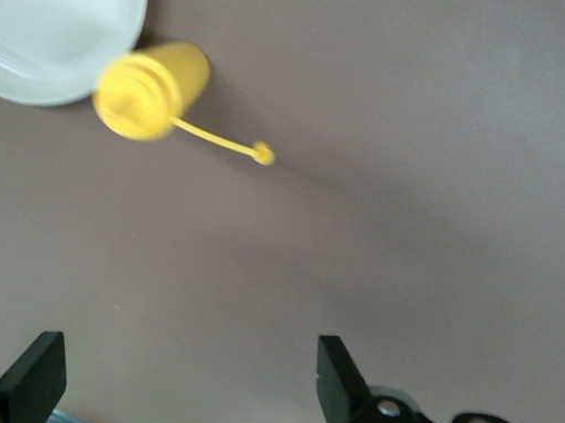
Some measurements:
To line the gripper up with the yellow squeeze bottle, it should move 29 mm left and 102 mm up.
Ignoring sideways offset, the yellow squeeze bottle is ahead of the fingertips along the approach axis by 73 mm.
